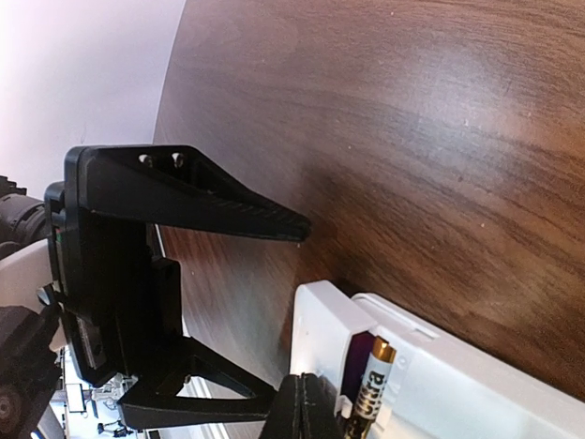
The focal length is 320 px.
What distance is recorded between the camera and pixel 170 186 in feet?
0.311

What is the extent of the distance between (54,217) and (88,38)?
520 mm

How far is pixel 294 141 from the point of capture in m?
0.140

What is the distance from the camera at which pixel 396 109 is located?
92mm

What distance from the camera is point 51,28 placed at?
377mm

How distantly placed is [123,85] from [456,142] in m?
0.584

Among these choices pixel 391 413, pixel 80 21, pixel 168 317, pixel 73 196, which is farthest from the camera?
pixel 80 21

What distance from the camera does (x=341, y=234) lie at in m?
0.113

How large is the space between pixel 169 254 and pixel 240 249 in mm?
215

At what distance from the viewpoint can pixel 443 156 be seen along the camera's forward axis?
0.079 metres

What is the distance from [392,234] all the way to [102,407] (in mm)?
3957

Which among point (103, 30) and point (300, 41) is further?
point (103, 30)

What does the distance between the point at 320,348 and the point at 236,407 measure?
0.067 m

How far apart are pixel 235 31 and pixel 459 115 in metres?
0.202

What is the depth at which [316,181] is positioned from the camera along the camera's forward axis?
0.415ft

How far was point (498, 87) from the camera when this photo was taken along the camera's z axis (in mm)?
63

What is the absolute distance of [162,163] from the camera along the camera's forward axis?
0.123 metres

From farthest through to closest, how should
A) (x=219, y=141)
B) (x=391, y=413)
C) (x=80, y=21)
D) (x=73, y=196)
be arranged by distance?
(x=80, y=21)
(x=219, y=141)
(x=73, y=196)
(x=391, y=413)

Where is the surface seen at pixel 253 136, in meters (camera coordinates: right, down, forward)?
(-0.022, -0.047, 0.175)

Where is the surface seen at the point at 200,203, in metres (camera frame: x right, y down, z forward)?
(-0.029, -0.005, 0.097)

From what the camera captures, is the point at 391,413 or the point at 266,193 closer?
the point at 391,413

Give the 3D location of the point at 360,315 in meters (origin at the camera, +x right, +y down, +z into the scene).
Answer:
(0.018, 0.026, 0.083)

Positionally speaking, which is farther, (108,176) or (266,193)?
(266,193)
